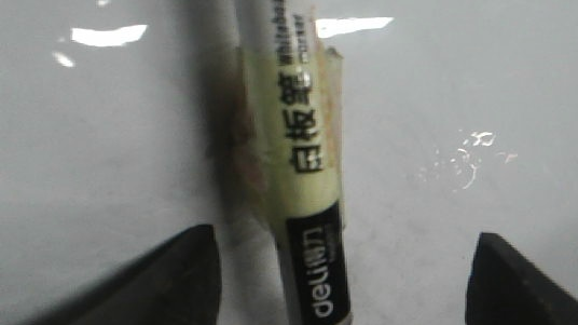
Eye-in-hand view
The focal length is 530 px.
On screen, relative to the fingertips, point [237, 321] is lower.
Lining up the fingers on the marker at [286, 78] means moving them 1.0 centimetres left and 4.5 centimetres up.
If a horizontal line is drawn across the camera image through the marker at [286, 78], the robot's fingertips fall below it.
